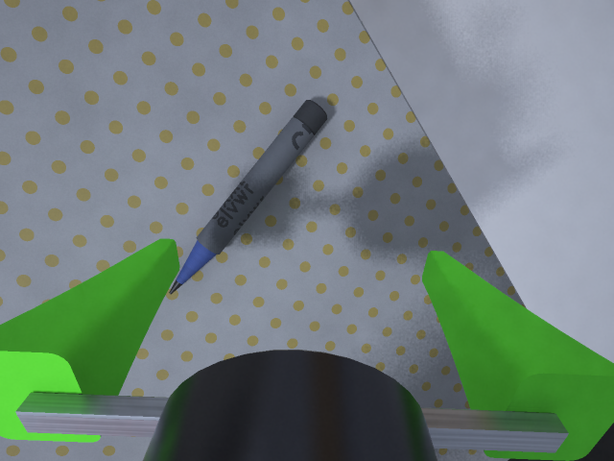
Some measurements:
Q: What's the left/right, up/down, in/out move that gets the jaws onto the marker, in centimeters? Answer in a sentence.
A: Go 2.6 centimetres left, 1.5 centimetres up and 4.4 centimetres forward.
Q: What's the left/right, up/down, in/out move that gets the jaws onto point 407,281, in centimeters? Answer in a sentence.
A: Go 6.7 centimetres right, 5.4 centimetres down and 5.5 centimetres forward.
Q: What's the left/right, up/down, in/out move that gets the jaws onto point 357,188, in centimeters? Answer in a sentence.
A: Go 3.2 centimetres right, 0.5 centimetres up and 6.9 centimetres forward.
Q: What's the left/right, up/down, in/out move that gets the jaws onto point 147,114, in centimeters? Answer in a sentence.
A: Go 8.2 centimetres left, 4.9 centimetres up and 6.1 centimetres forward.
